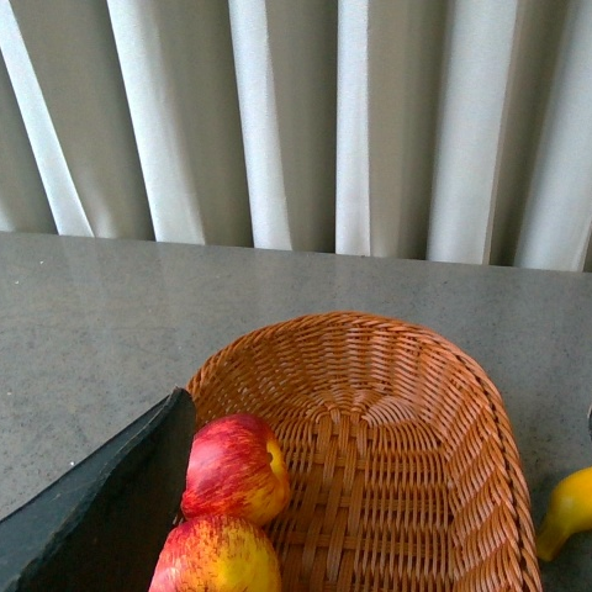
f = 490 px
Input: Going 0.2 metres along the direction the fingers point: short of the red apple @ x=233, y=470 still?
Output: No
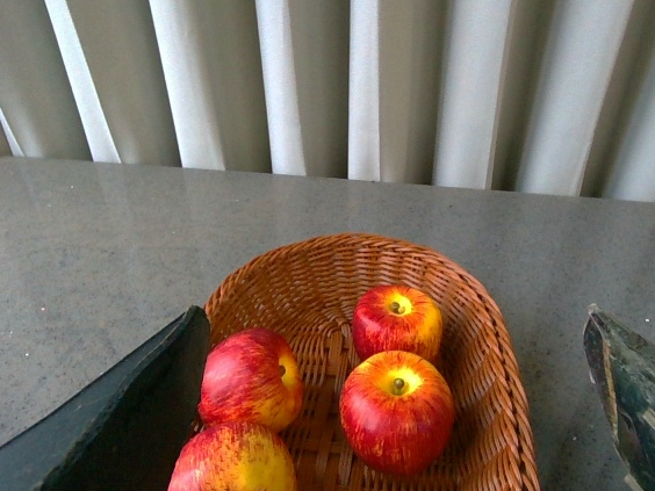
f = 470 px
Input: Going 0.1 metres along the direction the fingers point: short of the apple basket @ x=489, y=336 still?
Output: Yes
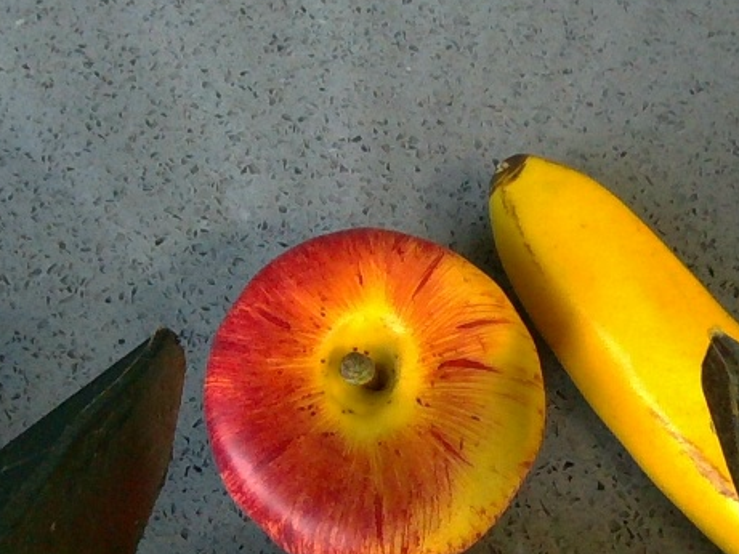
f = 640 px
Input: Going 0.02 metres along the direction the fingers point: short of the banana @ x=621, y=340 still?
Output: Yes
